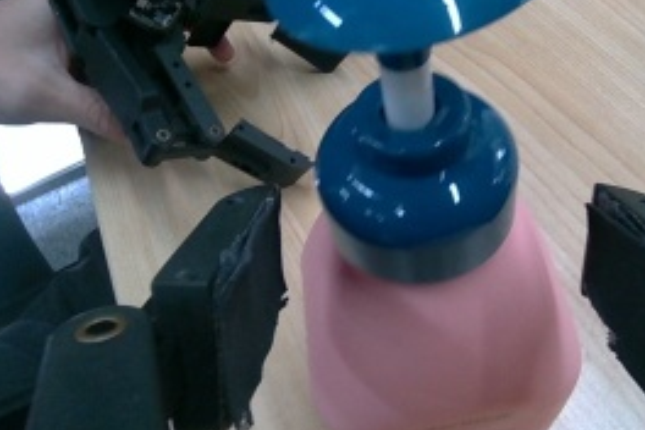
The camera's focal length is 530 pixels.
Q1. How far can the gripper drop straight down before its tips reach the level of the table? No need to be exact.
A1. 11 cm.

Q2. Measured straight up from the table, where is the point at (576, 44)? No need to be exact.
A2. 0 cm.

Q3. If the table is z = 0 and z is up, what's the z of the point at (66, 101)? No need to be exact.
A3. 5 cm.

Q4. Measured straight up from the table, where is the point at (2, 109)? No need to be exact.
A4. 6 cm.

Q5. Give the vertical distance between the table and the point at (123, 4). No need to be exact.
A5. 9 cm.

